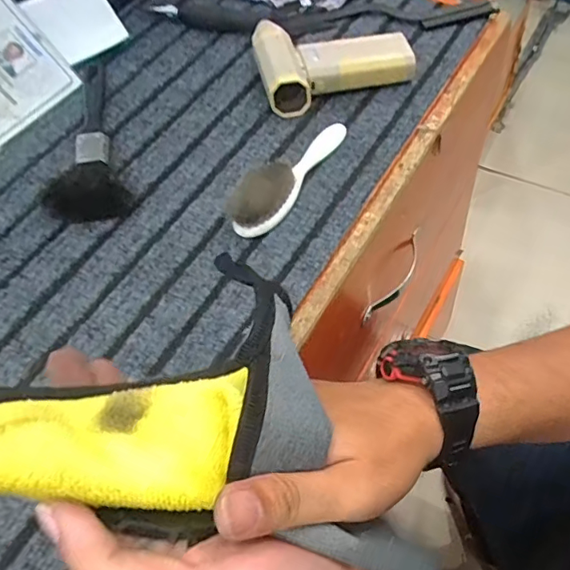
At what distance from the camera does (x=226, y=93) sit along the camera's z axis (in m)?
0.548

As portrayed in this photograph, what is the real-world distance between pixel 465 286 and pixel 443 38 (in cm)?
81.7

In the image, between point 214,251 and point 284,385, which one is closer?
point 284,385

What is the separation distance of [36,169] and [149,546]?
398 mm

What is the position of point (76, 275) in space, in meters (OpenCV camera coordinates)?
(-0.148, -0.001, 0.436)

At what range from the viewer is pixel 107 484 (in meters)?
0.198

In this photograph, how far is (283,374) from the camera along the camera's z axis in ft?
0.721

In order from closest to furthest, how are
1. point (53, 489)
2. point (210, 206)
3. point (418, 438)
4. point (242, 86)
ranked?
1. point (53, 489)
2. point (418, 438)
3. point (210, 206)
4. point (242, 86)

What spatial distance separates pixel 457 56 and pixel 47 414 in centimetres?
51.3

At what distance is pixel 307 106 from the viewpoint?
1.677ft

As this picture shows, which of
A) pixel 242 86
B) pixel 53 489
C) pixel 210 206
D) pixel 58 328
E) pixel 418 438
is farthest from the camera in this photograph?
pixel 242 86

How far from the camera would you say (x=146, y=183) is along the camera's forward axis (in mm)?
488

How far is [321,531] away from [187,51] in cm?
52.1

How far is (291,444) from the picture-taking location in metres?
0.203

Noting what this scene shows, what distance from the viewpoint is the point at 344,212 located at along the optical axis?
44.4 centimetres

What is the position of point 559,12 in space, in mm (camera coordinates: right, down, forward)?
(1086, -1044, 2067)

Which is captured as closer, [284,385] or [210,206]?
[284,385]

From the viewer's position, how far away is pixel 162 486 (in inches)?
7.93

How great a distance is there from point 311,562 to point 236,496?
1.71 inches

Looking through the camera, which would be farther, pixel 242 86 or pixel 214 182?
pixel 242 86

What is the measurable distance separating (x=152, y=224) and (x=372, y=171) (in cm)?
18.5

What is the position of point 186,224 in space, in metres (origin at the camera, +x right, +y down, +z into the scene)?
(-0.071, -0.043, 0.454)

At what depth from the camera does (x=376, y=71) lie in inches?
20.24
